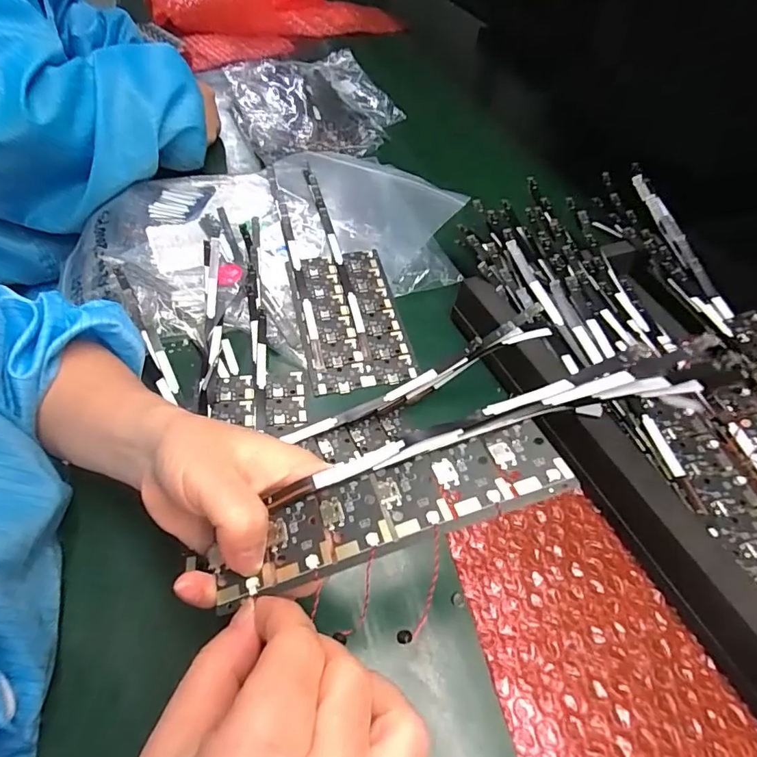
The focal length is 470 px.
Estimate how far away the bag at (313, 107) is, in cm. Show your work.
Edge pixels: (239, 132), (400, 109)
Actual size ≈ 21.1 cm
Size in pixels = √((400 − 239)² + (132 − 109)²) = 163 px
Distance from the camera = focal length × actual size / size in pixels = 470 × 21.1 / 163 = 60.8 cm
